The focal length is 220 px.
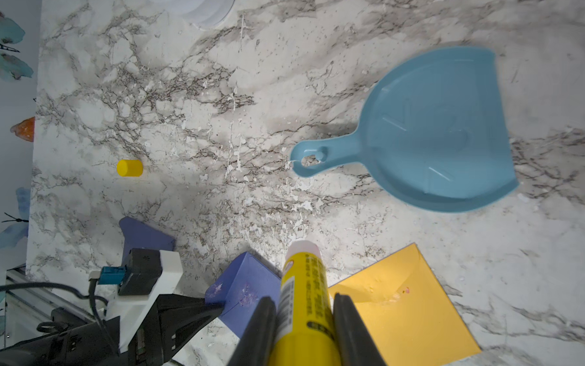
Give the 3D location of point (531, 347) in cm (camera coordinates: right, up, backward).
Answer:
(21.7, -14.0, -19.1)

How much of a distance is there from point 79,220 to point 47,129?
20.5 cm

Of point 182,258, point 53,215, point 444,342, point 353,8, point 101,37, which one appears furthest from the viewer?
point 53,215

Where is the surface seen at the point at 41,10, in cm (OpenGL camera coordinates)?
(-53.2, 34.0, -48.8)

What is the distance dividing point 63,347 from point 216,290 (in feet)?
0.466

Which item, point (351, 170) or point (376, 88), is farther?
point (351, 170)

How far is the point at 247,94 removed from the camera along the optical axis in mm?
302

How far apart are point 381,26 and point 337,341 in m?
0.281

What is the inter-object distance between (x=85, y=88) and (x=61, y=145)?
12.5cm

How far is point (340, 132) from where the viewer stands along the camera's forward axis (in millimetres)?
256

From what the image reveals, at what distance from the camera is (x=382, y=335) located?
236 millimetres

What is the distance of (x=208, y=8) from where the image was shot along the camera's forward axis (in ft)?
0.946

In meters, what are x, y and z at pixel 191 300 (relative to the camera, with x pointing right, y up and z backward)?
(-0.126, -0.138, -0.280)

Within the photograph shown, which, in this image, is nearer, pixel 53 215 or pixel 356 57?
pixel 356 57

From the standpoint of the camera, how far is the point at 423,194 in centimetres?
22.1

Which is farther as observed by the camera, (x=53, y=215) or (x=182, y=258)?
(x=53, y=215)

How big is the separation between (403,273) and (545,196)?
0.456 feet

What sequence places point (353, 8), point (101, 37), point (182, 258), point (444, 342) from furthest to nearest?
1. point (101, 37)
2. point (182, 258)
3. point (353, 8)
4. point (444, 342)

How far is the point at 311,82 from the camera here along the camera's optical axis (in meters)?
0.269

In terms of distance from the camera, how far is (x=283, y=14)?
0.928 ft

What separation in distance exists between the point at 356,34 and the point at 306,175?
0.529 feet

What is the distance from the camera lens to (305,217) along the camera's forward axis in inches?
10.65

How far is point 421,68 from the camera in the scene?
219mm
